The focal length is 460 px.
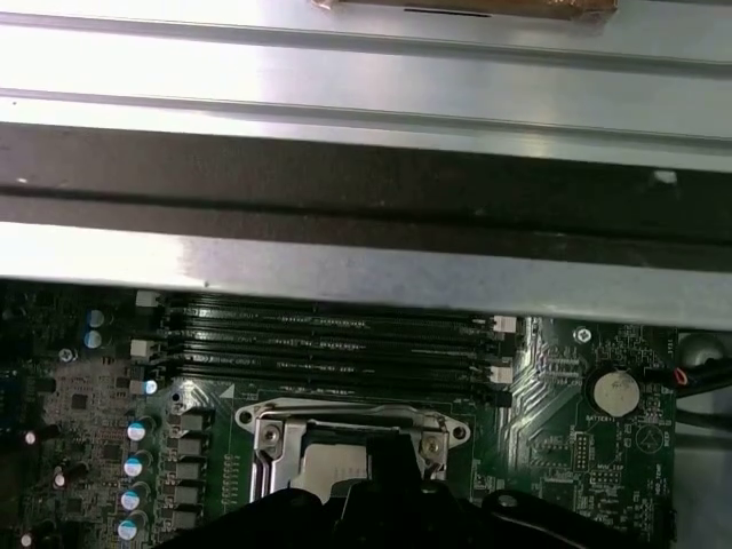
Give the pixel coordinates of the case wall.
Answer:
(366,137)

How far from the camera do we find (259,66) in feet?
0.76

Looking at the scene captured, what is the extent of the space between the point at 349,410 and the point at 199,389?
67 millimetres

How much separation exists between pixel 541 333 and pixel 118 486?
0.652 ft

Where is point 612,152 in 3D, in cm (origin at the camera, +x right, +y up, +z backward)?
(13.0, 6.6, -23.4)

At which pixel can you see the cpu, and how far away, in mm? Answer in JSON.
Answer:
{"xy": [326, 467], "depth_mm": 190}

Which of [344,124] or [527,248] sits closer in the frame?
[527,248]

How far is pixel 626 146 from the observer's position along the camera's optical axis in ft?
0.77

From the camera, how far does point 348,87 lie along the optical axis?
0.23m

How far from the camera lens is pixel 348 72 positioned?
232 millimetres

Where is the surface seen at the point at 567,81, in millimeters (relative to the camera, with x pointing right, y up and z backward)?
(106, 102, -233)

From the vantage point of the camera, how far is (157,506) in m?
0.20

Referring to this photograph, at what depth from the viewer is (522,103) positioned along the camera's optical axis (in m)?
0.23

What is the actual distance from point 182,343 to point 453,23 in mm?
206

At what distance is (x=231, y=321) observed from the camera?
0.656 feet

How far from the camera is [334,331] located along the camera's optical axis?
199mm

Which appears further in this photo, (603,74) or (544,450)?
(603,74)

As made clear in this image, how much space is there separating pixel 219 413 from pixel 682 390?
21.3 cm

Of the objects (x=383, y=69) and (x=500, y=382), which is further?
(x=383, y=69)
